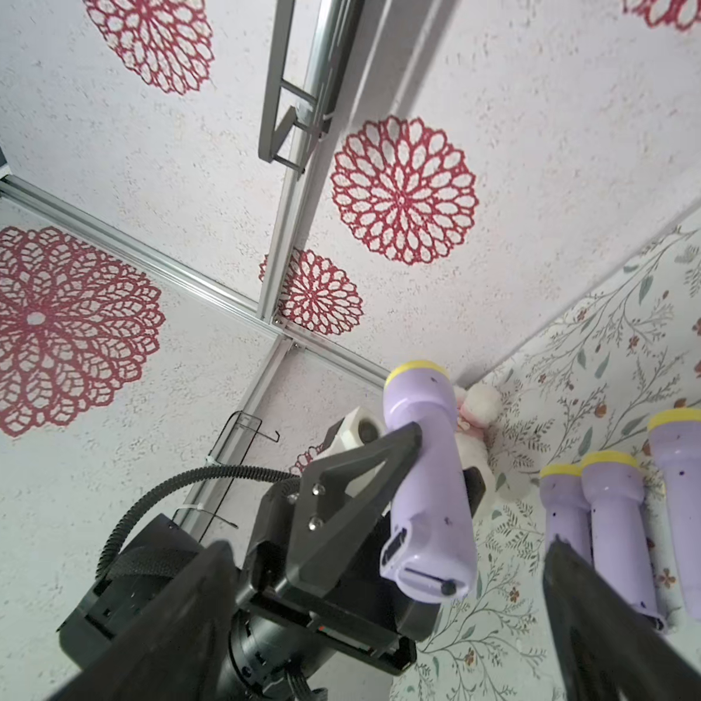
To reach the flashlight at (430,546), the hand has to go right.
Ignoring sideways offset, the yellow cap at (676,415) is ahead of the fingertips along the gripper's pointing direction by 17 cm.
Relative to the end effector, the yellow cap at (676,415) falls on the right.
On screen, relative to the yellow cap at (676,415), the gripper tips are lower.
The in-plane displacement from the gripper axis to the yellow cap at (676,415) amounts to 21 cm to the right and 8 cm down.
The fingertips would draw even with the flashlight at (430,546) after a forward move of 4 cm.
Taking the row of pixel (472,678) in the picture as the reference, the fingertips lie above it.
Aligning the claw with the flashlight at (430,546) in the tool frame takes 2 cm to the right and 4 cm down.
